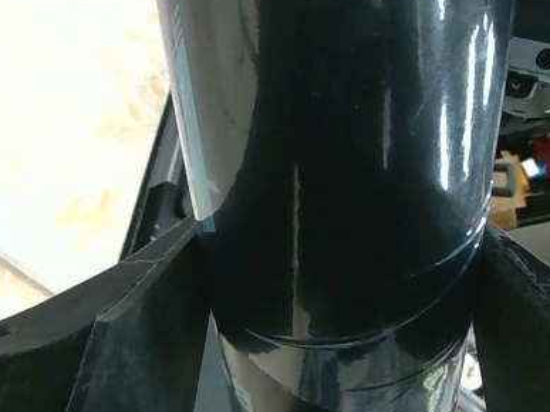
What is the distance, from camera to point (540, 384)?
8.6 centimetres

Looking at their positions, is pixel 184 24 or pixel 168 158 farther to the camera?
pixel 168 158

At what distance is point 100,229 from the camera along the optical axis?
14.77 inches

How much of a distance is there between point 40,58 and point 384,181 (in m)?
0.329

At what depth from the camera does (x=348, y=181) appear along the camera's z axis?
9.0 centimetres

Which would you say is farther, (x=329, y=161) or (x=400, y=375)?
(x=400, y=375)

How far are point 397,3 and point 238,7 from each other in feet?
0.075

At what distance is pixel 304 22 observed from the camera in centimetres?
7.7

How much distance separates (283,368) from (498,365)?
0.144ft

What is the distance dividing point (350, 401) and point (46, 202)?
0.274 metres

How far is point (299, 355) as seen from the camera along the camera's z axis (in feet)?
0.377

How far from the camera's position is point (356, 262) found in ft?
0.326

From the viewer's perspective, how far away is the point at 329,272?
10.1 cm

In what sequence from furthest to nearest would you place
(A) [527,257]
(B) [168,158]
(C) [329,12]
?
(B) [168,158], (A) [527,257], (C) [329,12]

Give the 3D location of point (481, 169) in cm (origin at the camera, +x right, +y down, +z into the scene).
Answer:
(3.9, -0.7, 10.1)

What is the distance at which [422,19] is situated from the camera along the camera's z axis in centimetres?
7.7

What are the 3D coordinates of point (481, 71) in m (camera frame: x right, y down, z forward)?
(0.034, -0.022, 0.087)

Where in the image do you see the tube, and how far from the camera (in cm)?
(341, 105), 8.3 cm
